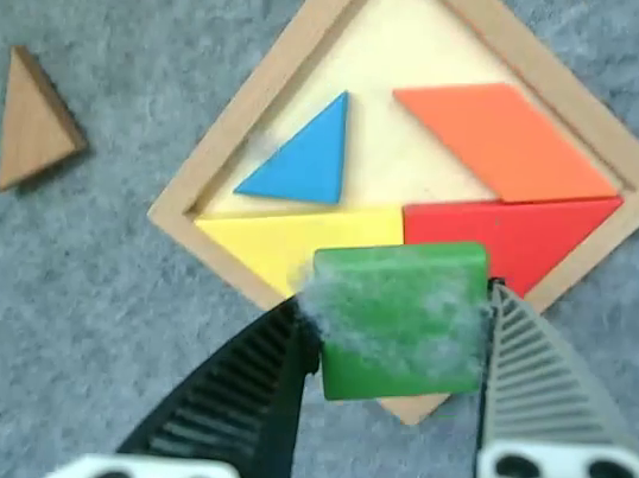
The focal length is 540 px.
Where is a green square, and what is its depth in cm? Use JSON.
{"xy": [398, 311], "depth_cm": 12.1}
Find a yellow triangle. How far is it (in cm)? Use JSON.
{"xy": [276, 246], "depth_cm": 17.5}
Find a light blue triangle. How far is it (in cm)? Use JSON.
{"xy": [305, 171], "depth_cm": 16.7}
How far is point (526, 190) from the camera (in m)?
0.16
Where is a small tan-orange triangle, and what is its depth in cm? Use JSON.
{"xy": [42, 135], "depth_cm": 17.0}
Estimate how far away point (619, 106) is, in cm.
16.4
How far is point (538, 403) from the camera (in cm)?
8.8
